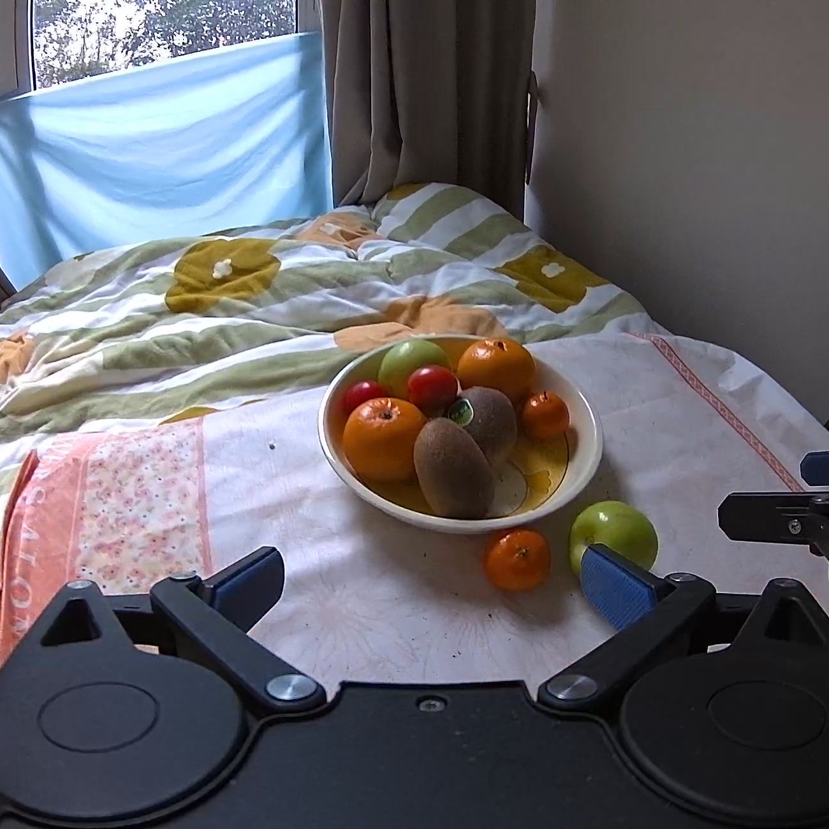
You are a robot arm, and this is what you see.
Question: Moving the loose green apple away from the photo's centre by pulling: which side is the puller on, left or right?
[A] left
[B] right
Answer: B

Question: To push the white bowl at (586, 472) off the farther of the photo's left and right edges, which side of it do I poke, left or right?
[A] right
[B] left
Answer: A

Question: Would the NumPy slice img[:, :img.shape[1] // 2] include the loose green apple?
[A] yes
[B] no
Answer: B

